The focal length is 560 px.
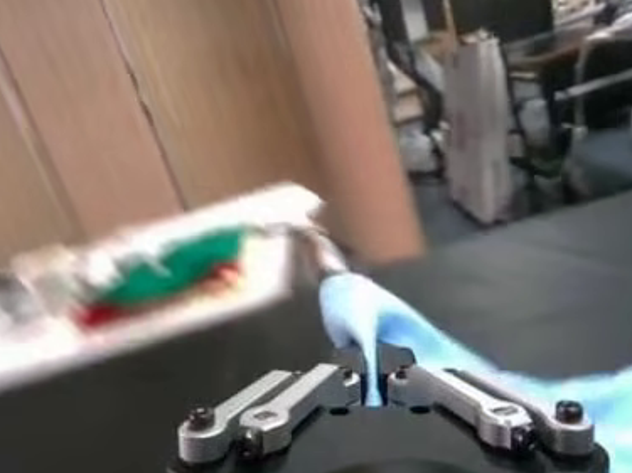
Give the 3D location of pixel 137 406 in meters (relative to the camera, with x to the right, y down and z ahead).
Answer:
(-0.164, 0.157, 0.522)

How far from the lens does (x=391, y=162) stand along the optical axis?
152.5 cm

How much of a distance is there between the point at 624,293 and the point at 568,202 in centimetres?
208.0

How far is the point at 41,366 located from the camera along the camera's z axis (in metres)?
0.685

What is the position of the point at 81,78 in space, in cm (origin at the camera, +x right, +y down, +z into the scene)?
(-70.8, -48.0, 170.0)

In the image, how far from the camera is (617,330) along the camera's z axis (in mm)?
395

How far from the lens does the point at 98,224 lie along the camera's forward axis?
1966 mm

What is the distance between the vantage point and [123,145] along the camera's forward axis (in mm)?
1750

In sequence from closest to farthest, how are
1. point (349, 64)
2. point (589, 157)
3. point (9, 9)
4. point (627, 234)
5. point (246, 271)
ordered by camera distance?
point (627, 234) → point (246, 271) → point (349, 64) → point (9, 9) → point (589, 157)

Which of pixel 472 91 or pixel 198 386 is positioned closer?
pixel 198 386

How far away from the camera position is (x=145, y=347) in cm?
63.6

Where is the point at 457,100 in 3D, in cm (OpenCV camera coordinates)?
(72.4, -69.6, 277.5)

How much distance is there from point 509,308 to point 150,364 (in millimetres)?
367

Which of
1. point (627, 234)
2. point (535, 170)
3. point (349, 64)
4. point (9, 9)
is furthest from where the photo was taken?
point (535, 170)

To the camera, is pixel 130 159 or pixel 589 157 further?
pixel 589 157

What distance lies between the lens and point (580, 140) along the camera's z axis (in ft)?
11.489

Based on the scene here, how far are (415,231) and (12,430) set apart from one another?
3.915 feet

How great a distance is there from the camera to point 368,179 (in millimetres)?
1691

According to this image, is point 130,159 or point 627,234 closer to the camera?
point 627,234

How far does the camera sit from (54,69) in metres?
1.732

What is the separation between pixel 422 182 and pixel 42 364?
3.262 metres

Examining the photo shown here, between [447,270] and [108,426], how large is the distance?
1.160 feet

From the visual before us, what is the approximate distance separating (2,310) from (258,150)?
1035mm
